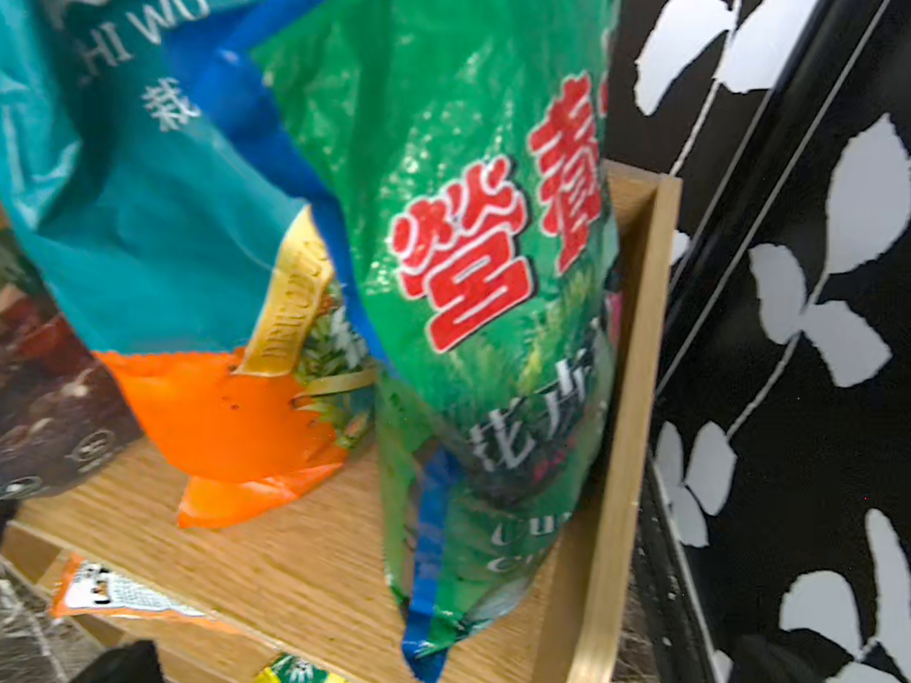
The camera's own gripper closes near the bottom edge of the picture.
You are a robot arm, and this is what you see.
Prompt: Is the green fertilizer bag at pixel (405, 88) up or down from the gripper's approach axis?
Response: up

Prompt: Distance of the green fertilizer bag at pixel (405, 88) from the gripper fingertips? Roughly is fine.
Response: 9 cm

